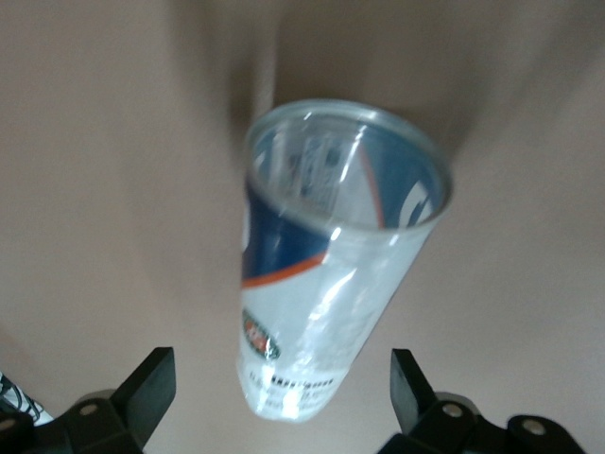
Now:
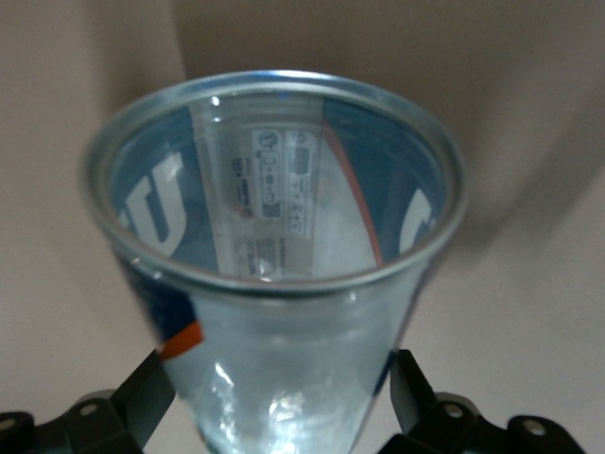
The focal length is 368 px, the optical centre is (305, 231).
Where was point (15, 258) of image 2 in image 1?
[73, 227]
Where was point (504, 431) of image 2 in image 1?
on the gripper
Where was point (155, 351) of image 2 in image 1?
on the gripper
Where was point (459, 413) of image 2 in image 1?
on the gripper
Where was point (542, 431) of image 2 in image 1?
on the gripper
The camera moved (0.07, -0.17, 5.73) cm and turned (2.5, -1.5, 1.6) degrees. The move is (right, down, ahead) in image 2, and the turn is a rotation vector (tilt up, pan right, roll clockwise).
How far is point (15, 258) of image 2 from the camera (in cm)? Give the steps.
In image 1: (73, 227)
Lens distortion: small
With the camera's turn undone = (73, 227) rotated by (-2.5, 1.5, -1.6) degrees = (86, 249)
Shift in x = 86 − 15 = 71 px
Pixels from centre = 86 − 305 = -219 px
Depth = (focal length × move right − pixels from centre × move ahead) / shift = (368 × 0.07 − (-219) × 5.73) / 71 = (25.76 − (-1254.87)) / 71 = 1280.63 / 71 = 18.0 cm
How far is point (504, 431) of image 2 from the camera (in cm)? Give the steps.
In image 1: it moves with the camera, so can't triangulate
Estimated depth ≈ 10.1 cm
